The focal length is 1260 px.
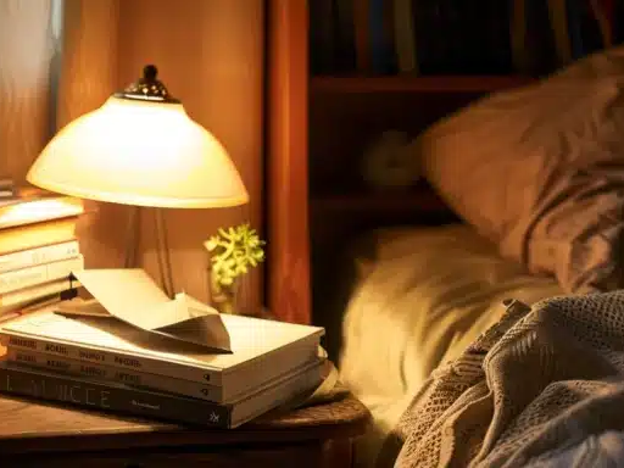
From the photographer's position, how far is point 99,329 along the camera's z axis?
1.32 metres

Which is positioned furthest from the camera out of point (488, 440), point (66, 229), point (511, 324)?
point (66, 229)

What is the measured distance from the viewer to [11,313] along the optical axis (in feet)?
4.61

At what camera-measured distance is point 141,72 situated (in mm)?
1666

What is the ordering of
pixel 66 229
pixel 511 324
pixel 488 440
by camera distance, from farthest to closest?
pixel 66 229 > pixel 511 324 > pixel 488 440

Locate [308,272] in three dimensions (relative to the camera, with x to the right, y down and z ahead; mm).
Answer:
(-4, 50, 1643)

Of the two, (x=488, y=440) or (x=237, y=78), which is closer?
(x=488, y=440)

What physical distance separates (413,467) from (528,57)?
3.11ft

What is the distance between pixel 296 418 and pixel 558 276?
327 mm

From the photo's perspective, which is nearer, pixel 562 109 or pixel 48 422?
pixel 48 422

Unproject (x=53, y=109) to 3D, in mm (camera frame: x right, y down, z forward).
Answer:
(-330, -160, 1647)

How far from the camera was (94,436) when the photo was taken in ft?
4.00

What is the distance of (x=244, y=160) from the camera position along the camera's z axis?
5.58 ft

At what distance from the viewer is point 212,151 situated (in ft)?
4.70

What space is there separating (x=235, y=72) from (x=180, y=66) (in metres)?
0.07

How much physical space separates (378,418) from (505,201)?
0.31m

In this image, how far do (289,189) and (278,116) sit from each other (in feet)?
0.35

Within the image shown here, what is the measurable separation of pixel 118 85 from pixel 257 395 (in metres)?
0.58

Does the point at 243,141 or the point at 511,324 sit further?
the point at 243,141

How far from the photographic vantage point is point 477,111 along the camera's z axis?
1643 millimetres

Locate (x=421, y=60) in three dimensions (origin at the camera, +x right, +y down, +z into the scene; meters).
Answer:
(0.15, -0.25, 1.78)

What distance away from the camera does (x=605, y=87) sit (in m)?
1.57

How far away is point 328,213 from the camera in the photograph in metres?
1.87
